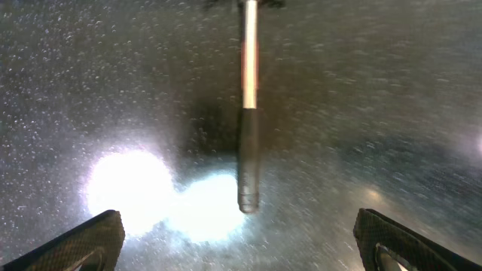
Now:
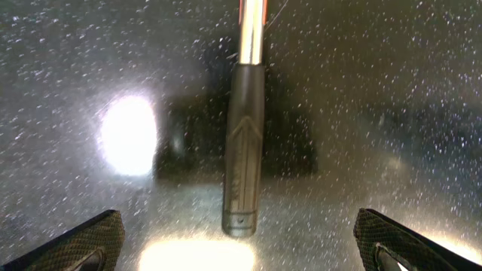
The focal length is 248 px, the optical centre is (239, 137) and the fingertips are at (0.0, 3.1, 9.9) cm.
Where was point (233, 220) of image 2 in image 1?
[244, 200]
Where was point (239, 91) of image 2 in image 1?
[247, 127]
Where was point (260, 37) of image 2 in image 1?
[256, 88]
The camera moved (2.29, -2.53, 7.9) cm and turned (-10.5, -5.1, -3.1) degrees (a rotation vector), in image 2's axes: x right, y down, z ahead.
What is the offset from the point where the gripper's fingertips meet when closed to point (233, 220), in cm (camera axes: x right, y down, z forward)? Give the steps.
Same point in image 1: (244, 200)
Lens distortion: small
Corrected for the turn = (244, 200) rotated by (10.5, 5.1, 3.1) degrees = (264, 154)
Shift in y = 154 - 220 = -66 px
Pixels from centre = 154 - 137 = 17 px
Depth = (focal length × move down - pixels from centre × move ahead) / shift = (248 × (-2.53) - 17 × 7.9) / (-66) = (-627.44 - 134.3) / (-66) = -761.74 / (-66) = 11.5 cm
Right of the camera = (x - centre x) × depth / focal length = (233 - 239) × 11.5 / 248 = -0.3 cm
Down from the camera = (y - centre y) × depth / focal length = (220 - 137) × 11.5 / 248 = 3.8 cm
Offset = (right, down, depth) - fingertips = (-0.3, 3.8, 11.5) - (0.0, 3.1, 9.9) = (-0.3, 0.7, 1.6) cm
If I closed now, would that point be between the fingertips? maybe
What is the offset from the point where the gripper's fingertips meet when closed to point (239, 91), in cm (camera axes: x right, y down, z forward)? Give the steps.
Same point in image 1: (247, 127)
Lens distortion: small
Corrected for the turn = (247, 127) rotated by (10.5, 5.1, 3.1) degrees = (272, 81)
Shift in x = 272 - 239 = 33 px
Pixels from centre = 272 - 239 = 33 px
Depth = (focal length × move right - pixels from centre × move ahead) / shift = (248 × 2.29 - 33 × 7.9) / 33 = (567.92 - 260.7) / 33 = 307.22 / 33 = 9.3 cm
Right of the camera = (x - centre x) × depth / focal length = (239 - 239) × 9.3 / 248 = 0.0 cm
Down from the camera = (y - centre y) × depth / focal length = (91 - 137) × 9.3 / 248 = -1.7 cm
Offset = (right, down, depth) - fingertips = (0.0, -1.7, 9.3) - (0.0, 3.1, 9.9) = (0.0, -4.8, -0.6) cm
If I closed now, would that point be between the fingertips? no
